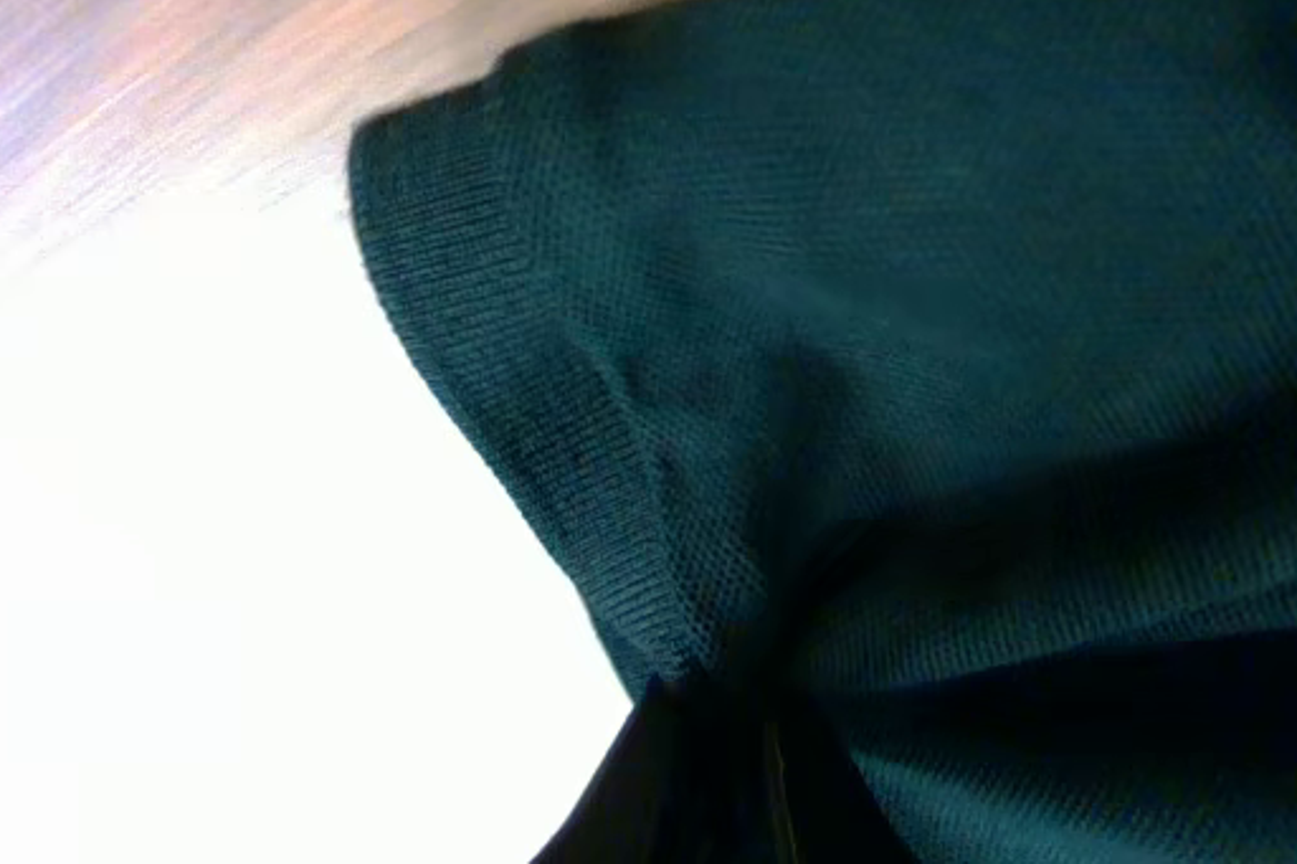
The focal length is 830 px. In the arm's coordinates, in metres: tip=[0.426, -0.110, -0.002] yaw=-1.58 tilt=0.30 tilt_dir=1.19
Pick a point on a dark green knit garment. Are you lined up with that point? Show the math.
Dark green knit garment: at (1029, 333)
Spot straight below the gripper: (717, 707)
Error right in the picture ≈ 0.031 m
Error up in the picture ≈ 0.042 m
Picture right, in the arm's axes = (cos(yaw), sin(yaw)) = (cos(-1.58), sin(-1.58)) = (-0.009, -1.000)
Picture up, in the arm's axes = (-sin(yaw), cos(yaw)) = (1.000, -0.009)
Move = error right × picture right + error up × picture up = 0.031 × (-0.009, -1.000) + 0.042 × (1.000, -0.009) = (0.042, -0.031) m
Goal = tip + move = (0.426, -0.110) + (0.042, -0.031) = (0.468, -0.141) m
Length of the move = √(0.042² + (-0.031)²) = 0.052 m
Lined up (within 0.02 m)? 0.052 ≥ 0.02, so no
